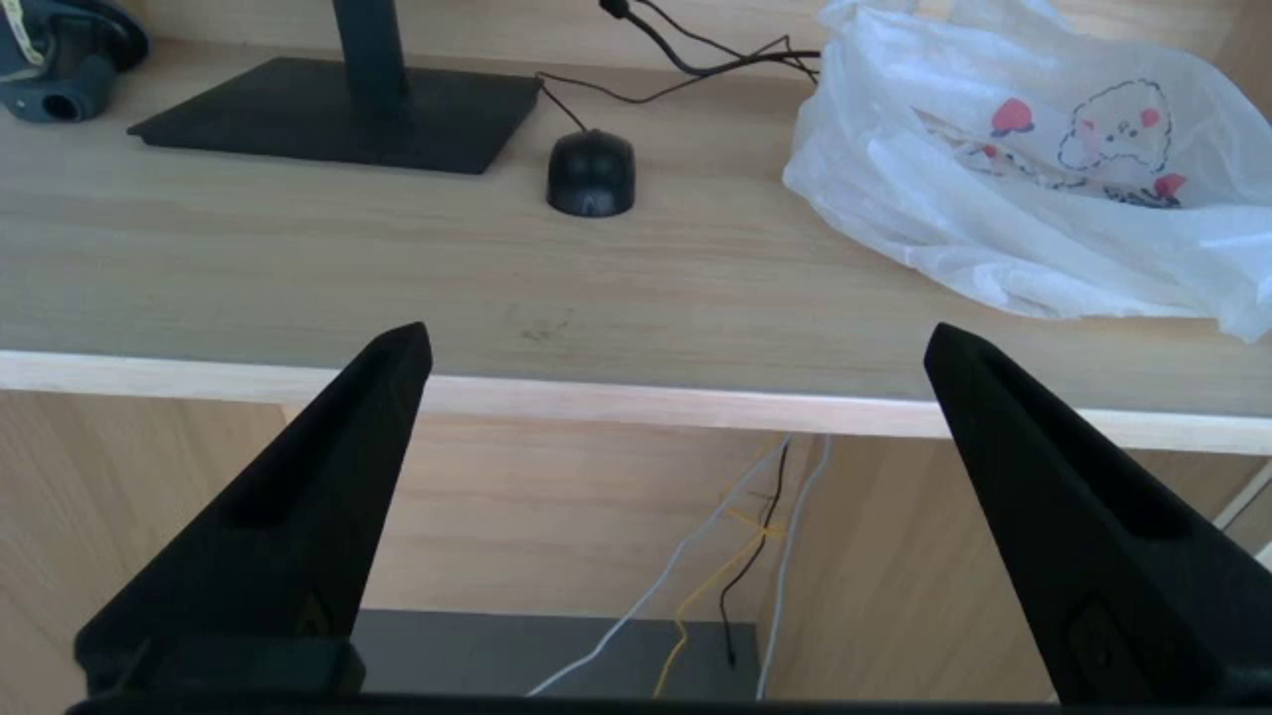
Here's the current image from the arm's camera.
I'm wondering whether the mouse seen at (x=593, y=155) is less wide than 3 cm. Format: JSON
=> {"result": false}
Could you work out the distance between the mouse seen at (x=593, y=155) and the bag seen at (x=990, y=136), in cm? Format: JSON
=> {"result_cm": 30.0}
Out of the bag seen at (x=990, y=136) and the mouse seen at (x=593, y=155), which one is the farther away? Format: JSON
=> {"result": "bag"}
